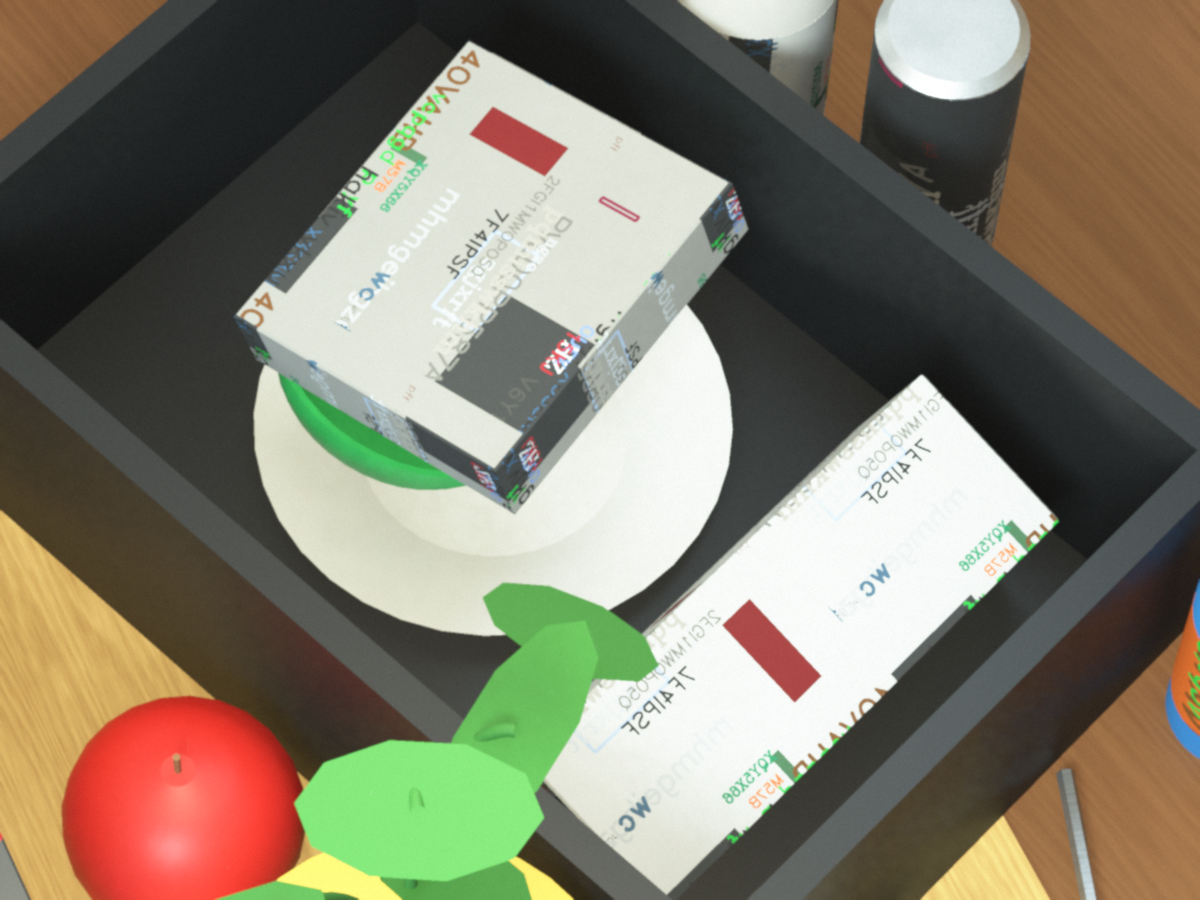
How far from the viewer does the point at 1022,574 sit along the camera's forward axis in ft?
5.419

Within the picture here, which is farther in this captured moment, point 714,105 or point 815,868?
point 714,105

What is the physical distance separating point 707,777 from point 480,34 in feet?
1.087

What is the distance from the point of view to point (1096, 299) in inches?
67.35

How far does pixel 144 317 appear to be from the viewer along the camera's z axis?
1693mm

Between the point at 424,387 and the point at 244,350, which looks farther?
the point at 244,350

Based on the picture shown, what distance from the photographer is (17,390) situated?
1.552m

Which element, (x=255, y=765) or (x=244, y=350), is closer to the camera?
(x=255, y=765)

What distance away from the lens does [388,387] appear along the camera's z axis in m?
1.565

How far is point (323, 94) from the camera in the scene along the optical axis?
173.4 cm

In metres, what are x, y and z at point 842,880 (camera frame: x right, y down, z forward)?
(0.076, 0.136, 1.489)

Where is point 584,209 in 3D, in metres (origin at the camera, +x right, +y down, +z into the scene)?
(-0.005, -0.081, 1.584)

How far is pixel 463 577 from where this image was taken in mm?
1635

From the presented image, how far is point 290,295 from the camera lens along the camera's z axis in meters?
1.592

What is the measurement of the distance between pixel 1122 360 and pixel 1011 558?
7.7 centimetres

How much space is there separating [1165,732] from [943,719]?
0.160 meters

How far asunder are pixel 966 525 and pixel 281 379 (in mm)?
240
